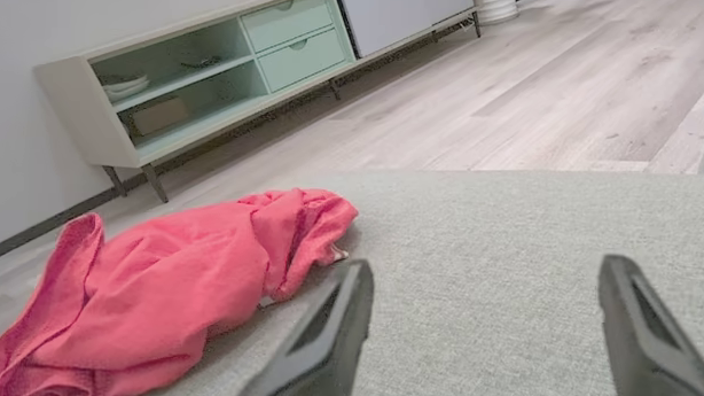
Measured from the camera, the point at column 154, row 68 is 2.270m away.
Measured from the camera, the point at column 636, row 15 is 2.451m away.
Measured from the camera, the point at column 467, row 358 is 0.259m away.
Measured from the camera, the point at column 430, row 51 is 3.102m away.
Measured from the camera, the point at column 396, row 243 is 0.397m away.
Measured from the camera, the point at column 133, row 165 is 1.983m away.
